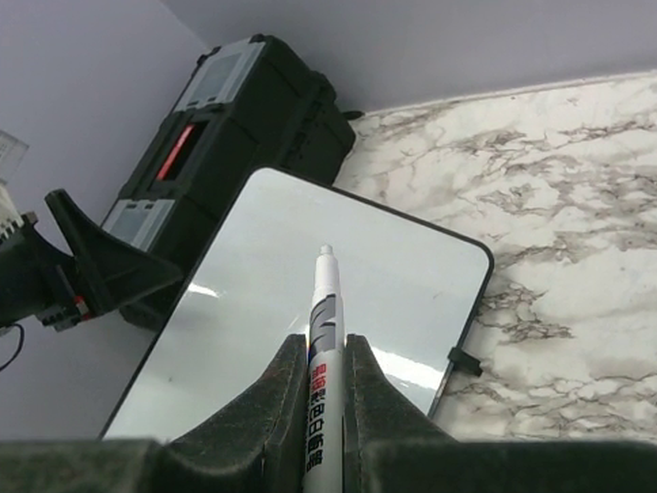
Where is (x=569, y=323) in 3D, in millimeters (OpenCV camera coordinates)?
(232, 74, 499)

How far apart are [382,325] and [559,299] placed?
0.179m

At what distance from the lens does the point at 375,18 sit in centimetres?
70.8

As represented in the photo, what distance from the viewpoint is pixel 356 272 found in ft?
1.863

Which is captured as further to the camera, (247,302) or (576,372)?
(247,302)

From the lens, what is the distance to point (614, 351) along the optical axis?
462 millimetres

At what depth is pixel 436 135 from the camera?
0.752 m

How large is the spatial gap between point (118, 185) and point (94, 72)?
0.508 ft

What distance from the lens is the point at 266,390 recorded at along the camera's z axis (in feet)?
0.329

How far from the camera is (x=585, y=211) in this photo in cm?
55.2

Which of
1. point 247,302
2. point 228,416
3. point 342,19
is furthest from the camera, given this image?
point 342,19

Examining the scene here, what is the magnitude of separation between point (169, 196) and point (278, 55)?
24.3 centimetres

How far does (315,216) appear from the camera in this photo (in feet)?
1.963

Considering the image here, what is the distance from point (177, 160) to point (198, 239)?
123 mm

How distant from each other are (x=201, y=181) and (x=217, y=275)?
0.427 feet

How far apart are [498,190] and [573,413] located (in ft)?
0.923

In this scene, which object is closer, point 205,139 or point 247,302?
point 247,302

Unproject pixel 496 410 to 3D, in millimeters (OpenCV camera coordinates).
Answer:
(161, 158, 496)

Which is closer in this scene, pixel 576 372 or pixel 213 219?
pixel 576 372

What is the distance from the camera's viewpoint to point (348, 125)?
0.838m

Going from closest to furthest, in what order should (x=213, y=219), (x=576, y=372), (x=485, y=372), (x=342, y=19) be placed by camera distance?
(x=576, y=372), (x=485, y=372), (x=213, y=219), (x=342, y=19)

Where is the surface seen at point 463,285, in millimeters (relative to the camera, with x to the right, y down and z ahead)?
(139, 41, 543)

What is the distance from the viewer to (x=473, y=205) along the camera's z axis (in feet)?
2.121
